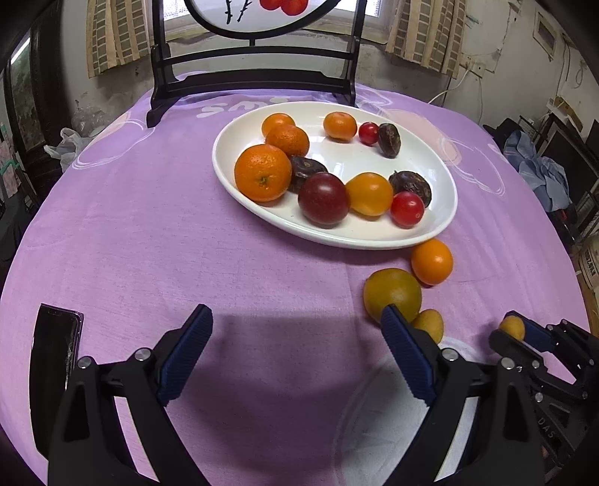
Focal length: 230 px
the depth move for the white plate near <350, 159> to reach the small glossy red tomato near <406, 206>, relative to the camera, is closer
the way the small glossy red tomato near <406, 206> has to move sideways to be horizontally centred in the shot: left.
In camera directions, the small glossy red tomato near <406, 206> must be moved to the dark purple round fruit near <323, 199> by 7.1 cm left, 0.0 cm up and 1.2 cm back.
